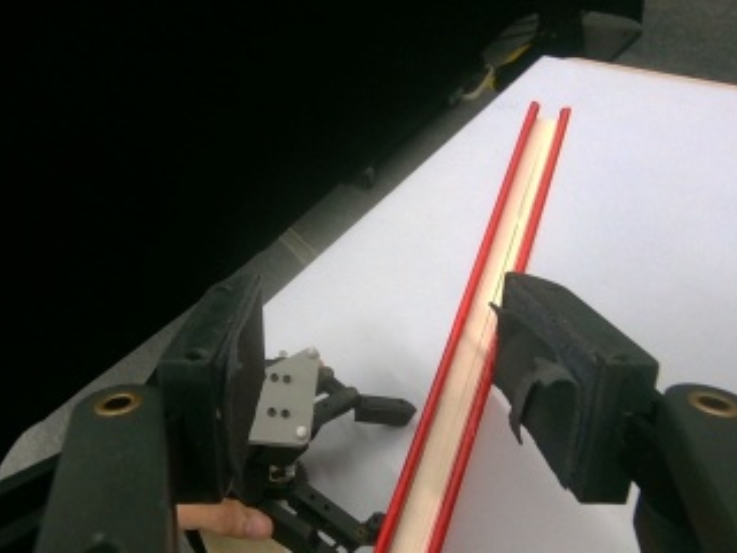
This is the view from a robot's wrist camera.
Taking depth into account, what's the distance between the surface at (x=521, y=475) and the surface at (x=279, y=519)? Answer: 149 mm
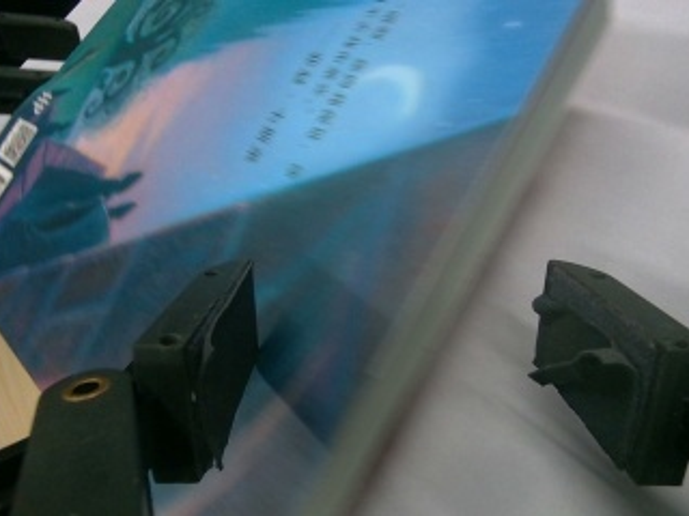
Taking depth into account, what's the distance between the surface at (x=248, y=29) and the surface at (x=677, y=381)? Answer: 177 mm
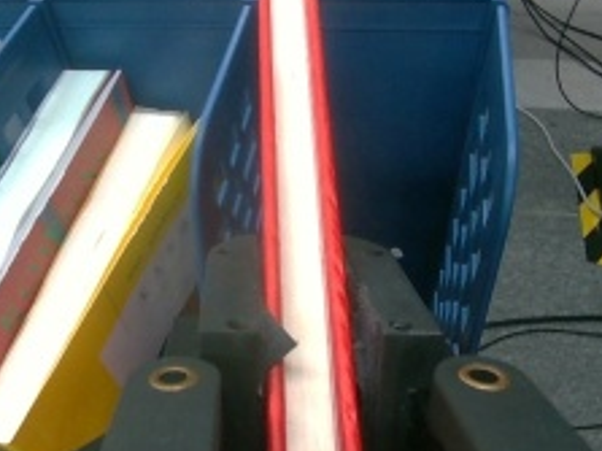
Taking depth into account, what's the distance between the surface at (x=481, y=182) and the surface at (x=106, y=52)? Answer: 148 mm
